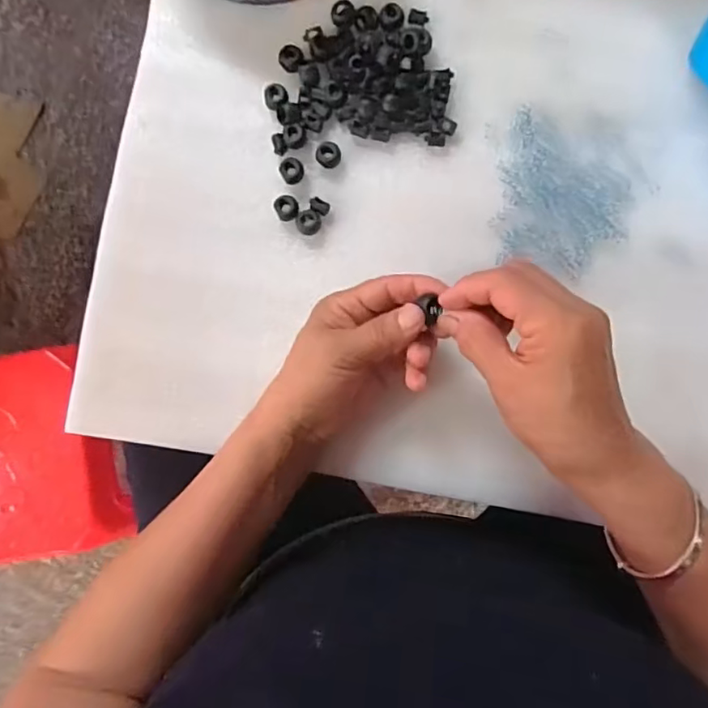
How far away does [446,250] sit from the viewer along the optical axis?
0.39 m

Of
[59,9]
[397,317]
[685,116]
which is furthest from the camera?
[59,9]

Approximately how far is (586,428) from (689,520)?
7.8 cm

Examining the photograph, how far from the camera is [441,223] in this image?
38.8 centimetres

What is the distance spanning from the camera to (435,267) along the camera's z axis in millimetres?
387

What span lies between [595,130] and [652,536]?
0.27 m

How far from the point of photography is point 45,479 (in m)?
0.66

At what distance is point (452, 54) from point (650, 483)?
1.021 feet

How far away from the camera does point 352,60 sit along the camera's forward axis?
385 mm

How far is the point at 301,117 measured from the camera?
0.39 metres

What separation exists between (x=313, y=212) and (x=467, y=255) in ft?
0.37

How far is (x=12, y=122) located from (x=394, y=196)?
3.091 feet

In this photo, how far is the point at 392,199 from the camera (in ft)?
1.28

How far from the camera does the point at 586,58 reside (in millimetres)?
383

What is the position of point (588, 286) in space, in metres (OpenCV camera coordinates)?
(0.160, -0.046, 0.372)

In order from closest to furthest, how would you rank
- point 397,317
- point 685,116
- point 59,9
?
point 397,317 < point 685,116 < point 59,9

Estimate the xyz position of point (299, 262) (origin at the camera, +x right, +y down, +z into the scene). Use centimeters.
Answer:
(-3.9, -6.5, 39.0)

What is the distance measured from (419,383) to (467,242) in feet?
0.39

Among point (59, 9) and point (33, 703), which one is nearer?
point (33, 703)

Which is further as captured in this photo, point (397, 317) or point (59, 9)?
point (59, 9)

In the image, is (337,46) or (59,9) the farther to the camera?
(59,9)

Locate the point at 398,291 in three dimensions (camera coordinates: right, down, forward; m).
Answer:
(0.027, -0.038, 0.331)

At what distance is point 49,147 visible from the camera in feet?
3.24
